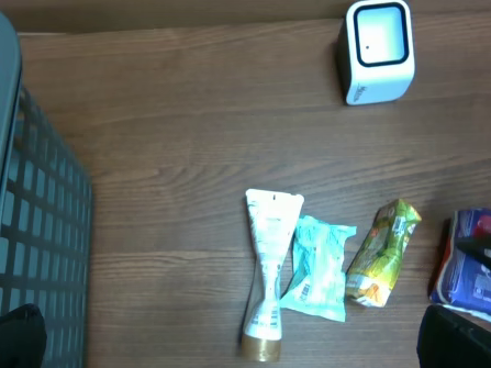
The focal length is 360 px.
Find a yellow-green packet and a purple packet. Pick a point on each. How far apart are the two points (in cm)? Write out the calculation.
Yellow-green packet: at (376, 265), depth ~ 42.3 cm
Purple packet: at (469, 290), depth ~ 41.3 cm
Offset across the image ~ 11.0 cm
Depth offset = 42.3 - 41.3 = 1.0 cm
Total distance = sqrt(offset across the image**2 + depth offset**2) = sqrt(11.0**2 + 1.0**2) = 11.0 cm
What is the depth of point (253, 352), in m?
0.403
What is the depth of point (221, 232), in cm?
50.0
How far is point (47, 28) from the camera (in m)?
0.607
